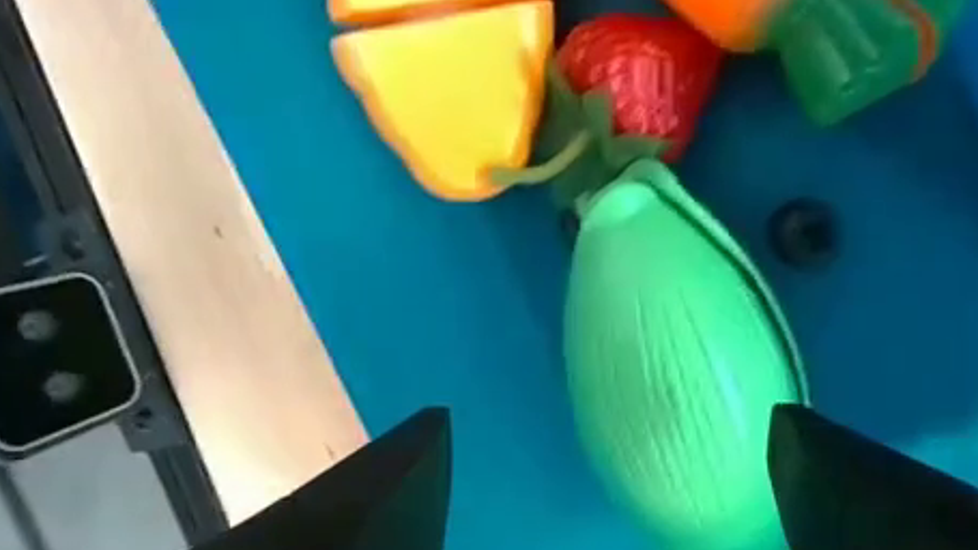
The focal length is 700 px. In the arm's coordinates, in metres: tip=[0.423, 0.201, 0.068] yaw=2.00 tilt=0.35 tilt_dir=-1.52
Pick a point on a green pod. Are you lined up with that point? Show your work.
Green pod: pixel (680, 353)
Going straight down, the gripper lands at: (653, 380)
Offset right in the picture ≈ 0.004 m
Offset up in the picture ≈ 0.005 m
Picture right, in the arm's axes = (cos(yaw), sin(yaw)) = (cos(2.00), sin(2.00)) = (-0.416, 0.909)
Picture up, in the arm's axes = (-sin(yaw), cos(yaw)) = (-0.909, -0.416)
Move = offset right × picture right + offset up × picture up = 0.004 × (-0.416, 0.909) + 0.005 × (-0.909, -0.416) = (-0.006, 0.002) m
Target = tip + move = (0.423, 0.201) + (-0.006, 0.002) = (0.417, 0.203) m
Distance to move = √((-0.006)² + 0.002²) = 0.006 m
Lined up (within 0.02 m)? 0.006 < 0.02, so yes
